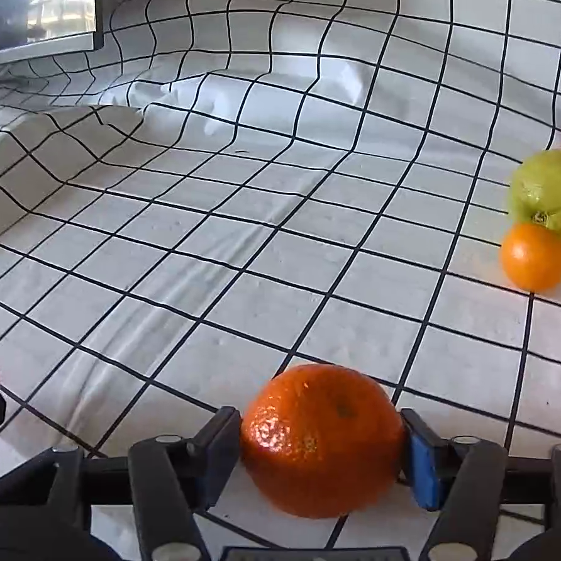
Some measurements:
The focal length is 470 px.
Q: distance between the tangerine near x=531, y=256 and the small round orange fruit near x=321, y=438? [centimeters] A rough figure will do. roughly 15 centimeters
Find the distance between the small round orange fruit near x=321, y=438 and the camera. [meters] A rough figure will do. roughly 0.11 meters
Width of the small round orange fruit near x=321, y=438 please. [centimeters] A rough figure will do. roughly 4 centimeters
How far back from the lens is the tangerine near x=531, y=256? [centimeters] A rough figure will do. roughly 21 centimeters
